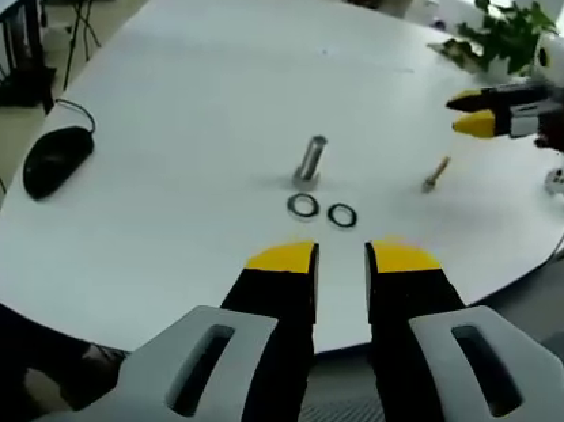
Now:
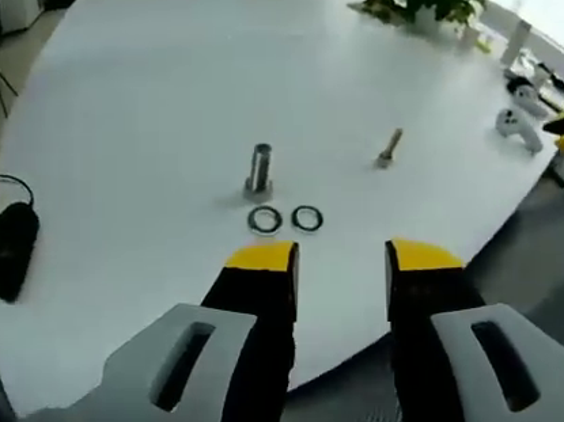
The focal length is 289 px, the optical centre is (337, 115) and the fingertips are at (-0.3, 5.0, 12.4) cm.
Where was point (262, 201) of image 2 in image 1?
[306, 189]
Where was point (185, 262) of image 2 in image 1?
[220, 222]
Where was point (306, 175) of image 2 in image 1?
[352, 178]
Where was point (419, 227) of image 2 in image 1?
[444, 251]
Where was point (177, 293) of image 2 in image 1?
[204, 255]
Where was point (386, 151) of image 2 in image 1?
[432, 176]
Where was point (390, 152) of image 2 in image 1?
[435, 179]
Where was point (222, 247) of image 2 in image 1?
[257, 222]
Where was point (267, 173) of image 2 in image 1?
[316, 164]
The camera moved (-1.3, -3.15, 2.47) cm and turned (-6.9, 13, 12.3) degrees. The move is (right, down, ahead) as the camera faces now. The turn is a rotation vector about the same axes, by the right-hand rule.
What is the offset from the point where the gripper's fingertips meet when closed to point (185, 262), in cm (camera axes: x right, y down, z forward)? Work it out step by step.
In image 1: (220, 222)
Lens distortion: too large to triangulate
Depth ≈ 21.0 cm
Right of the camera ≈ -13.8 cm
Down from the camera ≈ 13.4 cm
From the fingertips = (right, down, depth) - fingertips = (-13.8, 13.4, 21.0) - (-0.3, 5.0, 12.4) = (-13.5, 8.4, 8.6) cm
Would closing now pinch that exact spot? no
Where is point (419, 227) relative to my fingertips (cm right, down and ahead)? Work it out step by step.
In image 1: (444, 251)
Lens distortion: too large to triangulate
Depth ≈ 31.8 cm
Right of the camera ≈ 9.8 cm
Down from the camera ≈ 13.5 cm
From the fingertips = (right, down, depth) - fingertips = (9.8, 13.5, 31.8) - (-0.3, 5.0, 12.4) = (10.1, 8.5, 19.4) cm
Would closing now pinch that exact spot? no
